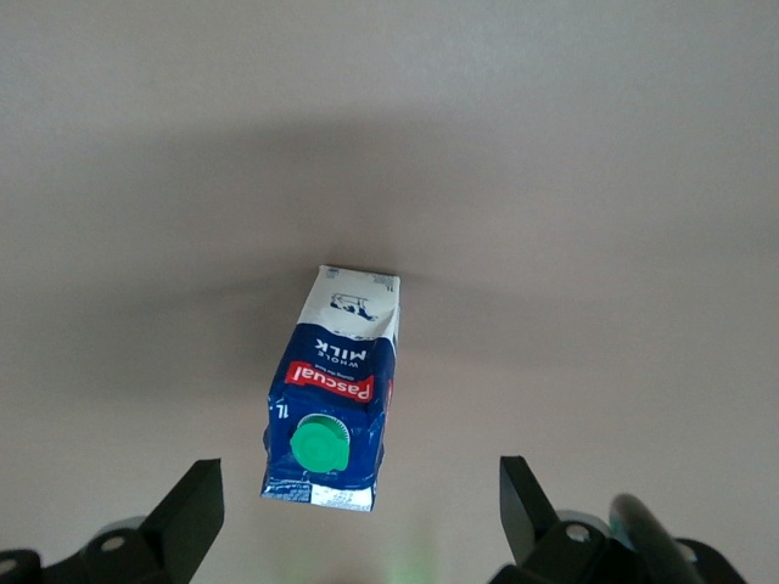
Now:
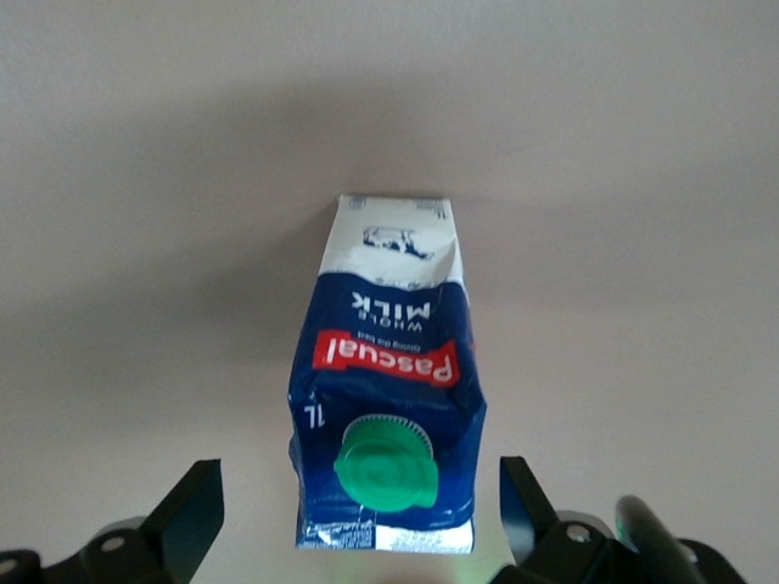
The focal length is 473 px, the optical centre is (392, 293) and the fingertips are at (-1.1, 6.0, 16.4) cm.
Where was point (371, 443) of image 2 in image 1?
[314, 431]
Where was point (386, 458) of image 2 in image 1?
[321, 439]
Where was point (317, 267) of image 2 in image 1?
[296, 317]
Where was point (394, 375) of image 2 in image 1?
[334, 392]
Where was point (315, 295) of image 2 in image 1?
[293, 337]
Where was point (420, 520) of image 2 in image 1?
[339, 482]
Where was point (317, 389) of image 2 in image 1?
[285, 395]
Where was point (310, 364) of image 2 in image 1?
[284, 380]
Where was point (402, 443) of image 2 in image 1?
[332, 433]
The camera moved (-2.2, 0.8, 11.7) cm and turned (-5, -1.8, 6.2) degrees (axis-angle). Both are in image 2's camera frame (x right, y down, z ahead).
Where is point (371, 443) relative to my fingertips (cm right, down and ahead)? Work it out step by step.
In image 1: (314, 431)
Lens distortion: small
Corrected for the turn = (314, 431) rotated by (5, 1.8, -6.2) degrees = (343, 393)
Parallax in y = 393 − 443 = -50 px
Pixels from centre = 393 − 293 = 100 px
Depth = (focal length × move down − pixels from centre × move ahead) / parallax = (473 × 0.8 − 100 × 11.7) / (-50) = (378.4 − 1170) / (-50) = -791.6 / (-50) = 15.8 cm
Right of the camera = (x − centre x) × depth / focal length = (371 − 392) × 15.8 / 473 = -0.7 cm
Down from the camera = (y − centre y) × depth / focal length = (443 − 293) × 15.8 / 473 = 5.0 cm
Offset = (right, down, depth) − fingertips = (-0.7, 5.0, 15.8) − (-1.1, 6.0, 16.4) = (0.4, -1.0, -0.6) cm
Between the fingers? maybe
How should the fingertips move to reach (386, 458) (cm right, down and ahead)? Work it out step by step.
In image 1: (321, 439)
Lens distortion: small
Corrected for the turn = (321, 439) rotated by (5, 1.8, -6.2) degrees = (351, 400)
Parallax in y = 400 − 458 = -58 px
Pixels from centre = 400 − 293 = 107 px
Depth = (focal length × move down − pixels from centre × move ahead) / parallax = (473 × 0.8 − 107 × 11.7) / (-58) = (378.4 − 1251.9) / (-58) = -873.5 / (-58) = 15.1 cm
Right of the camera = (x − centre x) × depth / focal length = (386 − 392) × 15.1 / 473 = -0.2 cm
Down from the camera = (y − centre y) × depth / focal length = (458 − 293) × 15.1 / 473 = 5.3 cm
Offset = (right, down, depth) − fingertips = (-0.2, 5.3, 15.1) − (-1.1, 6.0, 16.4) = (0.9, -0.7, -1.3) cm
Between the fingers? yes
